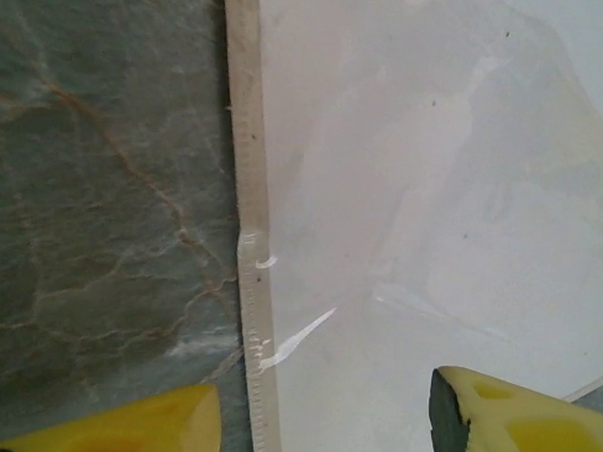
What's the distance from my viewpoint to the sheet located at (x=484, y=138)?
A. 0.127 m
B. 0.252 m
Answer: A.
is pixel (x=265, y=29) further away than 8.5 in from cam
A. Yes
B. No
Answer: B.
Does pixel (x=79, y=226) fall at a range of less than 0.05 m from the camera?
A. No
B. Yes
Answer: A.
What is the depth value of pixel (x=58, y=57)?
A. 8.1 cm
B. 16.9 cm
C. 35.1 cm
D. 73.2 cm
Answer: A.
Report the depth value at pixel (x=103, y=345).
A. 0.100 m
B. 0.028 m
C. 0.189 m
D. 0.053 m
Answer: A.
